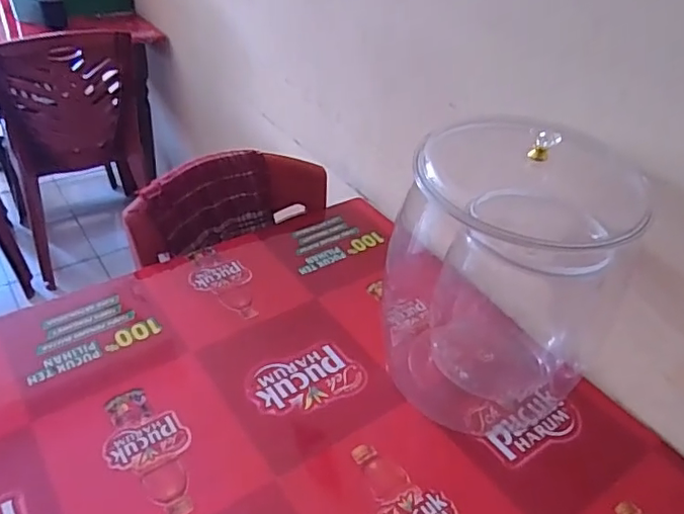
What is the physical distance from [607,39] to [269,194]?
63.7 centimetres

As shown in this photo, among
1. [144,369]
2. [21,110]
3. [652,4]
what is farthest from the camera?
[21,110]

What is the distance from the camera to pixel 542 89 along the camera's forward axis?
79.2cm

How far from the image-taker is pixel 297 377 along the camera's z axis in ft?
2.663

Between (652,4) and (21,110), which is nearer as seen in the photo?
(652,4)

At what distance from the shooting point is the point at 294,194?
1.132 m

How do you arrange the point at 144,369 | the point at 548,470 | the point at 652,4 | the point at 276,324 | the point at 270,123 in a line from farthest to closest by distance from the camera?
the point at 270,123 → the point at 276,324 → the point at 144,369 → the point at 548,470 → the point at 652,4

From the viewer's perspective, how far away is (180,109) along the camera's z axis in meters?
1.987

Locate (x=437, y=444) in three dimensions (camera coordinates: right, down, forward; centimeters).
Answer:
(12.4, 24.3, 74.3)

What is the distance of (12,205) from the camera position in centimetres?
220.5

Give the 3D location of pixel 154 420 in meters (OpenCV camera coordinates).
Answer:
(-0.243, 0.211, 0.742)

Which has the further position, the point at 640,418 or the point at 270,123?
the point at 270,123

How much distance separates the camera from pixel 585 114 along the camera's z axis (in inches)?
29.64

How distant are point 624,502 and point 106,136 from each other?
1.638m

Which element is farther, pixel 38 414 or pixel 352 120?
pixel 352 120

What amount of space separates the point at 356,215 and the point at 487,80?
39.3 cm

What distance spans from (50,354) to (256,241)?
0.386 m

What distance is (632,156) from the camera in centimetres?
71.0

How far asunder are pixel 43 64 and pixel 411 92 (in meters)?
1.103

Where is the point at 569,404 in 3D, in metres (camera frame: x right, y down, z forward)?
(0.315, 0.204, 0.796)

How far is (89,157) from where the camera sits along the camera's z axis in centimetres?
178.6

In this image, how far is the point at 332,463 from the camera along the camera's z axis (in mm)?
711

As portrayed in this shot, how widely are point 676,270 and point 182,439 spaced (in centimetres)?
64.9
